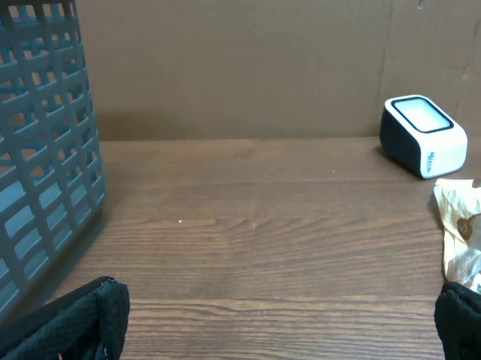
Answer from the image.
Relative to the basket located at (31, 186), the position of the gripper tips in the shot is lower.
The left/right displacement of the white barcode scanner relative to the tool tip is 20 centimetres to the right.
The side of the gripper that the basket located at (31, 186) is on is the left.
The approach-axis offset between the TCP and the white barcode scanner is 37 centimetres.
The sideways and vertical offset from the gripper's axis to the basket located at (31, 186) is 20 centimetres to the left and 4 centimetres down.
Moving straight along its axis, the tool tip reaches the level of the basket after 16 centimetres.
